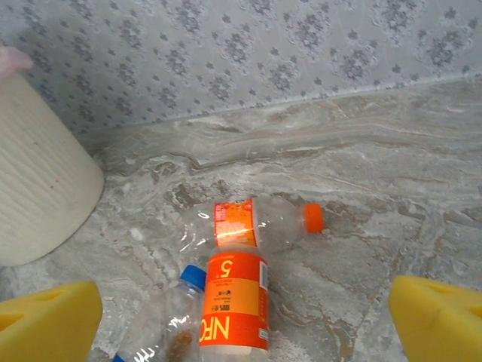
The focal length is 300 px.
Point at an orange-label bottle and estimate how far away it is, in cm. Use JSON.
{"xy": [235, 316], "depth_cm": 23.2}
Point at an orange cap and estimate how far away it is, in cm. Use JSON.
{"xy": [313, 213], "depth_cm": 30.1}
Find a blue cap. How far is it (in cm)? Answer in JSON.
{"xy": [194, 275], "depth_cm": 28.5}
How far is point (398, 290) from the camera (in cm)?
8.9
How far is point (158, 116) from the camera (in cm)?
62.8
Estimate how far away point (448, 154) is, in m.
0.330
